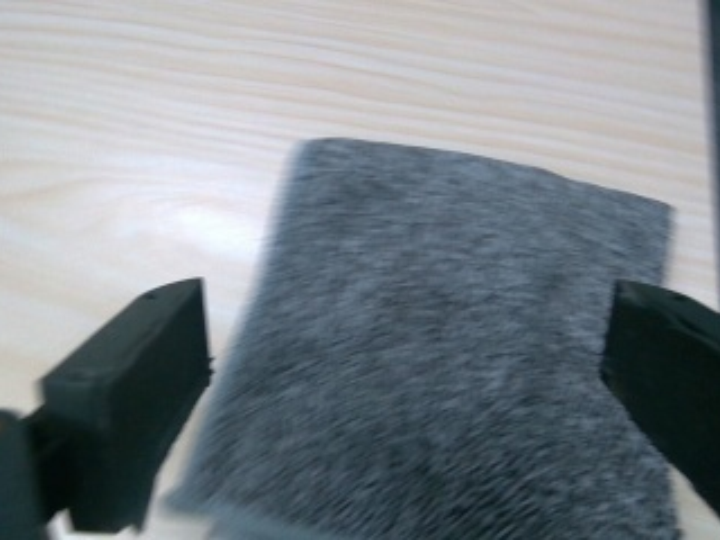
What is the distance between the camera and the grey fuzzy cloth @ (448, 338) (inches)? 6.0
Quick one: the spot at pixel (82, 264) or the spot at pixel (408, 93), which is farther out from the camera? spot at pixel (408, 93)
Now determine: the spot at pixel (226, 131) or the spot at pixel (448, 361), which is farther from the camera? spot at pixel (226, 131)
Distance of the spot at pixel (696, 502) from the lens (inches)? 5.5
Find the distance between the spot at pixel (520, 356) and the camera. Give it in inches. 5.8
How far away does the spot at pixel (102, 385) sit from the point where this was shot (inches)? 2.4
